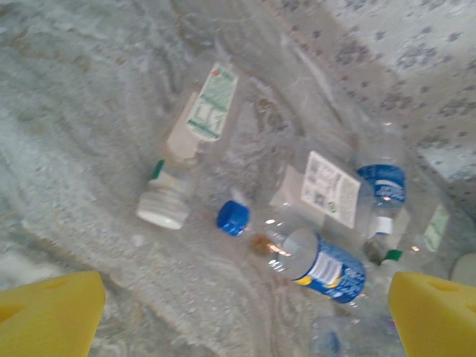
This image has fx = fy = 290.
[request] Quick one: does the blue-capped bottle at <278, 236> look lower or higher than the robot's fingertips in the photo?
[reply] In the photo, the blue-capped bottle at <278, 236> appears higher than the robot's fingertips.
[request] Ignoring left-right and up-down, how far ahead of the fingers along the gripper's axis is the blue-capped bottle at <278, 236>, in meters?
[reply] 0.208 meters ahead.
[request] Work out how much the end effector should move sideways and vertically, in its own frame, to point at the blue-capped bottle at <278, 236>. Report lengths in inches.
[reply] It's 1.5 inches to the right and 5.2 inches down.
